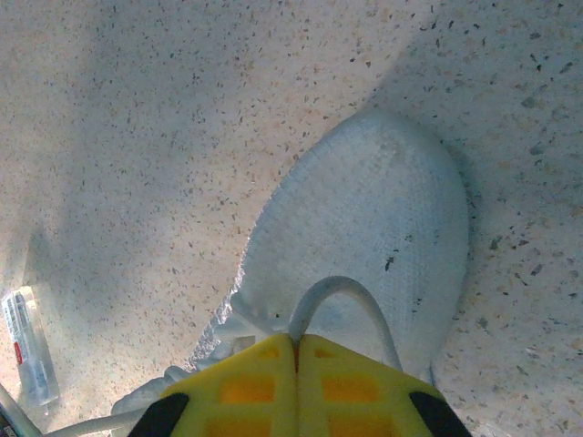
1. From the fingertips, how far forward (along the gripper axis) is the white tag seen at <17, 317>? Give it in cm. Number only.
22.0
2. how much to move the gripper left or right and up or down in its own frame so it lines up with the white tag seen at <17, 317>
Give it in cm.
29.3 left and 18.3 down
